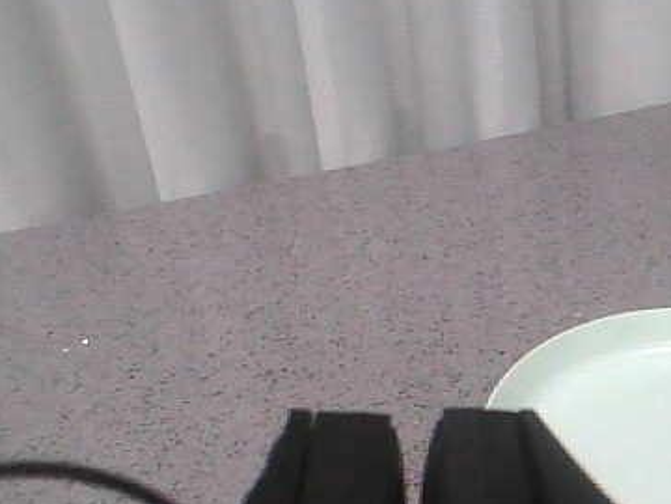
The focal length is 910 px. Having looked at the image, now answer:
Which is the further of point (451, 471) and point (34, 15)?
point (34, 15)

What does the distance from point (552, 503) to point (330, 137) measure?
0.635 m

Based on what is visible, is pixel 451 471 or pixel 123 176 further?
pixel 123 176

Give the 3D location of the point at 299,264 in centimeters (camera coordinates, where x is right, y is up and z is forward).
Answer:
(-2.4, -0.8, 60.1)

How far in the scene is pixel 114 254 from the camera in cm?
65.9

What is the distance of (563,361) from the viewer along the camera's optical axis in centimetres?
44.1

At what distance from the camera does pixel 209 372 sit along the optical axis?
514 mm

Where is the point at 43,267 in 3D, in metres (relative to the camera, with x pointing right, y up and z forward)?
(-0.202, -0.011, 0.662)

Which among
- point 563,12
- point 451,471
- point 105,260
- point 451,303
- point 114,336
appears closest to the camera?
point 451,471

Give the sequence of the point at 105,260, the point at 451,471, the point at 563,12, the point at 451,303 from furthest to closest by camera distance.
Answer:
1. the point at 563,12
2. the point at 105,260
3. the point at 451,303
4. the point at 451,471

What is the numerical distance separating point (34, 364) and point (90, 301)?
0.065 metres

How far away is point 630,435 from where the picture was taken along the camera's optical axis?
40.1 centimetres

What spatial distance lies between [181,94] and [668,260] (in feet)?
1.221

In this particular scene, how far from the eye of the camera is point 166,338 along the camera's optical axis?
553mm

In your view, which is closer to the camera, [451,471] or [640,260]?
[451,471]

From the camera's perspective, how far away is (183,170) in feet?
2.359

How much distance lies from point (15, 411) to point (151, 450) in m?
0.099

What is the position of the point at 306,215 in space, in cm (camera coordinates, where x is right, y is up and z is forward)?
(-2.0, 2.6, 66.0)

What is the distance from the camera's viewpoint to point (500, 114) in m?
0.710

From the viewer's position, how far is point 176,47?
67.8 cm

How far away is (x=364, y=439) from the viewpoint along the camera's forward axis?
10.5 cm

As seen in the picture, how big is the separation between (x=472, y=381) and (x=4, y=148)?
1.388ft

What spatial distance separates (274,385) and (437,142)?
0.314 meters
